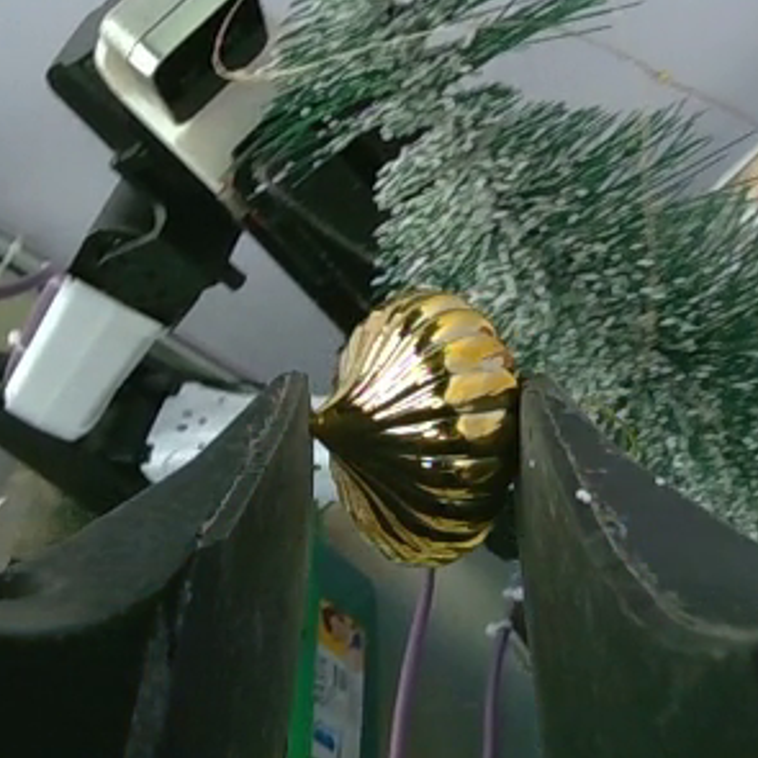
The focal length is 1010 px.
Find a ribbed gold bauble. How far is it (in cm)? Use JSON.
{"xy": [420, 422], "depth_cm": 13.6}
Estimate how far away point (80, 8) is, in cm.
73.2
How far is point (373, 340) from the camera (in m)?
0.144
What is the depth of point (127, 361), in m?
0.530
